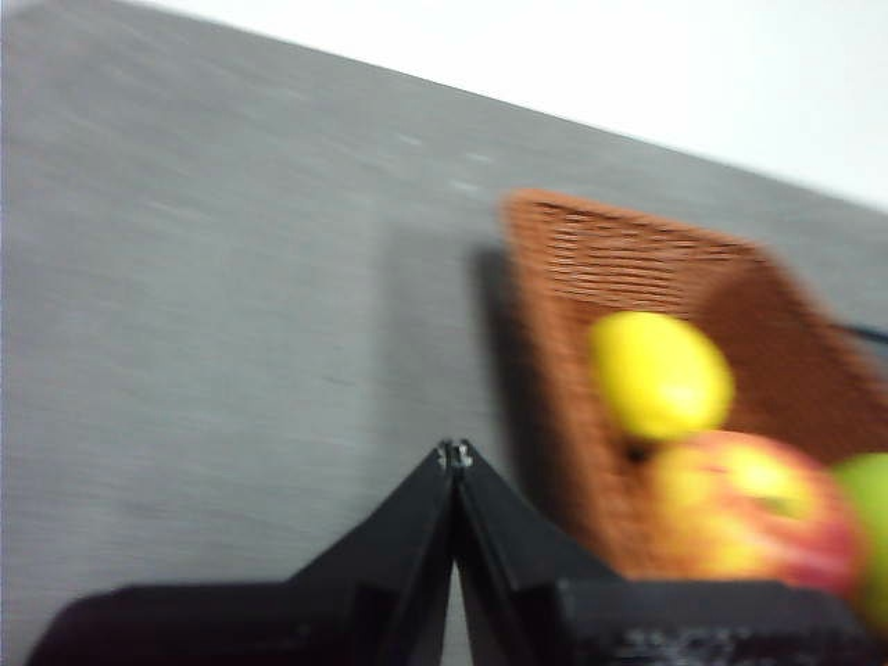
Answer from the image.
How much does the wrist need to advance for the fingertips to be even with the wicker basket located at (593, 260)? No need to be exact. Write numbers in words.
Twenty-seven centimetres

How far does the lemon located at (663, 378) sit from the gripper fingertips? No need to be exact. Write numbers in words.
Sixteen centimetres

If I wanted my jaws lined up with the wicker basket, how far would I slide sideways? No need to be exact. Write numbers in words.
Nine centimetres to the right

